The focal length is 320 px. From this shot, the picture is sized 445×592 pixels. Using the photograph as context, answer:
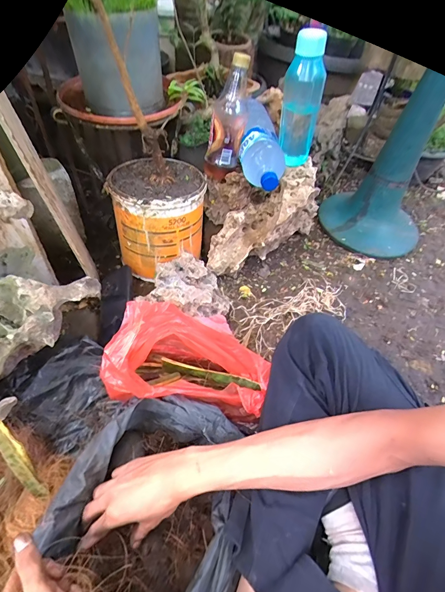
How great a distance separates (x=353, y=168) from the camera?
1295mm

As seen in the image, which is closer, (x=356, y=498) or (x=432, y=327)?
(x=356, y=498)

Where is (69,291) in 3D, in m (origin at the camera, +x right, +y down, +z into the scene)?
(-0.230, -0.007, 0.474)

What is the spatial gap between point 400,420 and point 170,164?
0.592m

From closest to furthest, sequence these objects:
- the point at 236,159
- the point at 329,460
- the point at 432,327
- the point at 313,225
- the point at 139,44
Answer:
1. the point at 329,460
2. the point at 139,44
3. the point at 236,159
4. the point at 432,327
5. the point at 313,225

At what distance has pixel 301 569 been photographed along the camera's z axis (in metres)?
0.353

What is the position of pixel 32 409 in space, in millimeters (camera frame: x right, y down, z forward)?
(-298, 179, 497)

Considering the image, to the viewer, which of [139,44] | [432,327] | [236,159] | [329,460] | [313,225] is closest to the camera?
[329,460]

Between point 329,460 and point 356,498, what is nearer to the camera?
point 329,460

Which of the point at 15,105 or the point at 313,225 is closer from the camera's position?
the point at 15,105

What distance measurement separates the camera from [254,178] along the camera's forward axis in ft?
2.092

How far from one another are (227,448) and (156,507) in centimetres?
10.5

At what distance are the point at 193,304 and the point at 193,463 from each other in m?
0.272

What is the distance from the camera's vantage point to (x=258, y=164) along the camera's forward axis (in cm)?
61.8

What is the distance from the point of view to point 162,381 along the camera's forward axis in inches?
21.45

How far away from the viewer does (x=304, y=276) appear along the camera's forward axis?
31.08 inches

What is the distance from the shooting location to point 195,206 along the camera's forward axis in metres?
0.586

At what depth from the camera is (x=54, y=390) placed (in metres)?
0.517

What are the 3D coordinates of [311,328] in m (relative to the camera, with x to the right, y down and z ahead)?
(0.127, 0.046, 0.451)

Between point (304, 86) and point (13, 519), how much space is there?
31.22 inches

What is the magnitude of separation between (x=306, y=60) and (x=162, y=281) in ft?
1.506

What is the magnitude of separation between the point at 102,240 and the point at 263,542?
0.711 m

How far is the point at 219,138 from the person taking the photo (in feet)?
2.036
